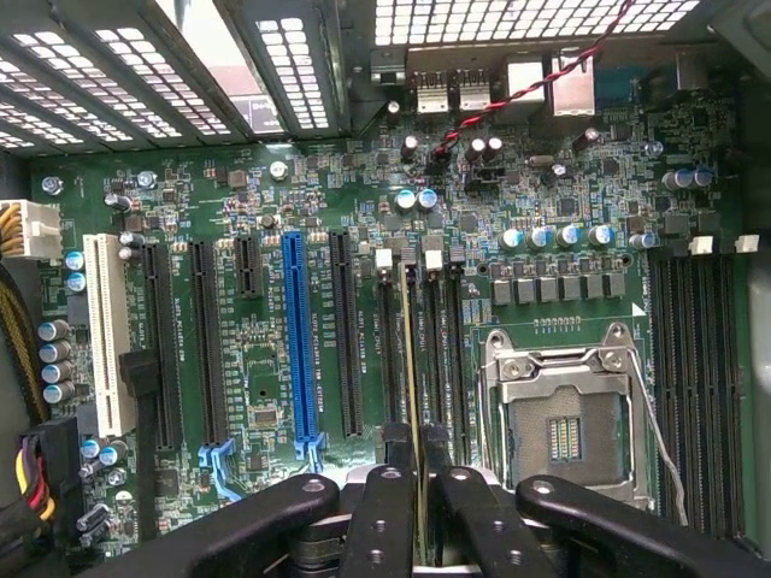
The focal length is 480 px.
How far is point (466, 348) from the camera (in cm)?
21.5
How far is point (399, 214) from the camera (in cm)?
21.3
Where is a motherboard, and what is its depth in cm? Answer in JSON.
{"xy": [322, 292], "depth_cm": 21.3}
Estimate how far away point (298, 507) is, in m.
0.093
